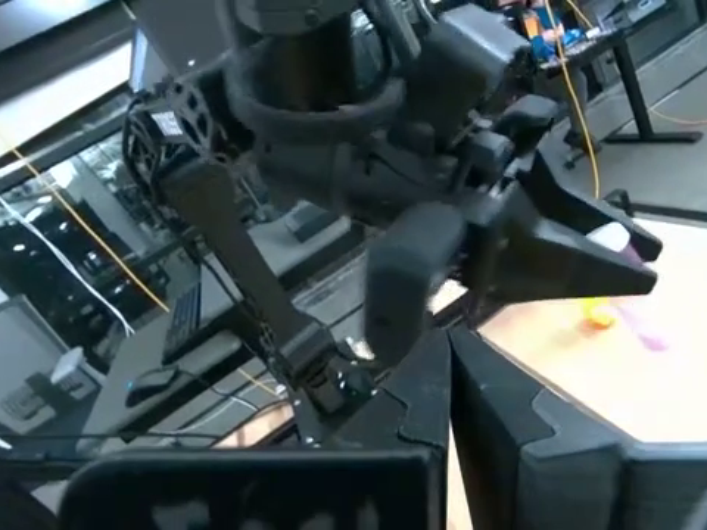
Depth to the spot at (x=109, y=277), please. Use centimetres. 344.8 cm.
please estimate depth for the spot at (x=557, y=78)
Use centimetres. 229.5 cm.
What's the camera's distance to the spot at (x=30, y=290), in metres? 3.270 m.
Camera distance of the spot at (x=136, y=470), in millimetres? 37 mm.
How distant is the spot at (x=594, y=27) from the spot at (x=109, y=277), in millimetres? 3421 mm.
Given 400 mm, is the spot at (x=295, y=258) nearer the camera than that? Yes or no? No.
